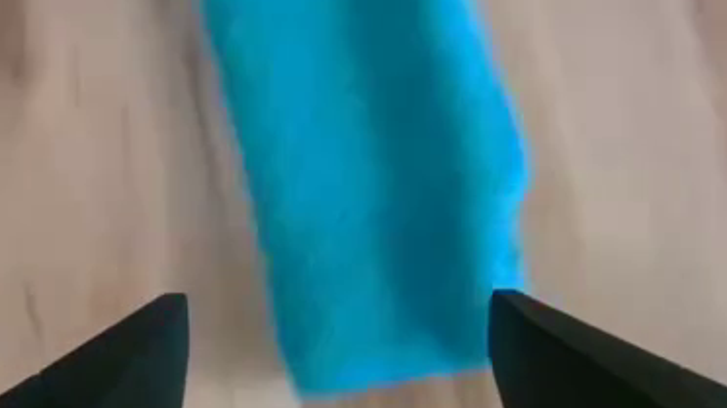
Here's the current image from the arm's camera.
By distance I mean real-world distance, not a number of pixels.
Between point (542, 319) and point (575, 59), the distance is 11.4 cm.
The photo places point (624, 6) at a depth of 19.0 cm.
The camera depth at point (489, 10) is 18.7 cm.
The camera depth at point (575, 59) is 18.8 cm.
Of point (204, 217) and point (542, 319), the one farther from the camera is point (204, 217).
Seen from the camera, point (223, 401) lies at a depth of 17.5 cm.
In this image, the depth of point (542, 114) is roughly 18.7 cm.
